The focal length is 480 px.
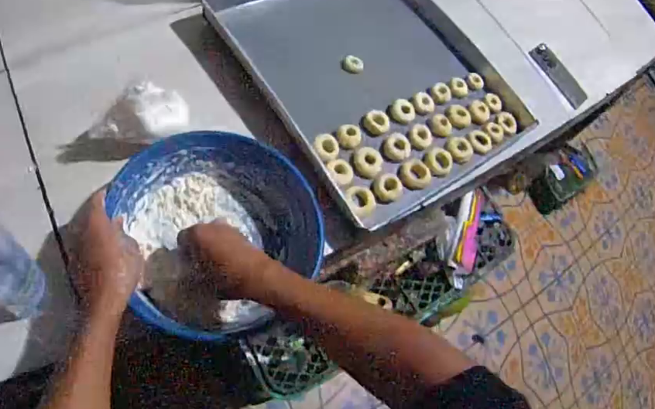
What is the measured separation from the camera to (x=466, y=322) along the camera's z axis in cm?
168.2

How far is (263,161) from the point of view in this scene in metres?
0.649

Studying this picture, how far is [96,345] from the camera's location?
399 millimetres

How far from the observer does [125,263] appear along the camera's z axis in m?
0.449

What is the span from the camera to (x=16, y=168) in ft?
1.851

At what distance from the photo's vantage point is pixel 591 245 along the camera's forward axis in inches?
81.45

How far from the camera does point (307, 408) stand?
53.33 inches

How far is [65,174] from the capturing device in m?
0.590
